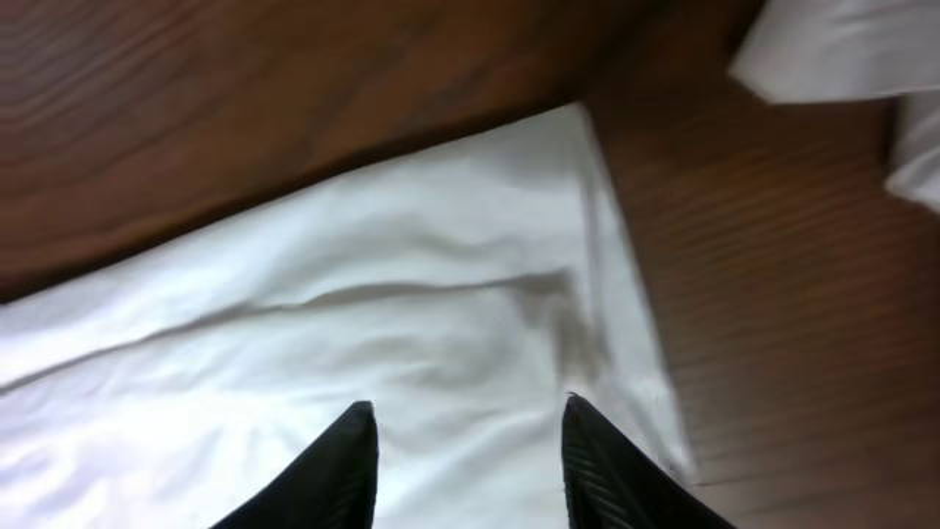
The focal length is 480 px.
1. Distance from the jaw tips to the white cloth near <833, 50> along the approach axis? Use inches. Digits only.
2.6
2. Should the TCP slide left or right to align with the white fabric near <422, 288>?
left
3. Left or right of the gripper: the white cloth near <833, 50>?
right
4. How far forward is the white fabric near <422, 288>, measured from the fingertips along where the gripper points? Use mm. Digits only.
91
